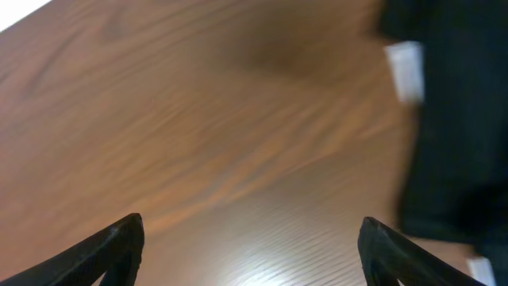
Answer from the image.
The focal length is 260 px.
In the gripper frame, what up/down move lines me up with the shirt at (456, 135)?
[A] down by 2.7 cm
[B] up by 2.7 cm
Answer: A
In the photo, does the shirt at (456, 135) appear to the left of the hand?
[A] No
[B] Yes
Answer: A
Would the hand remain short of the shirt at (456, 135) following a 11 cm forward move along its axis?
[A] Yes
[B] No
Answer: A
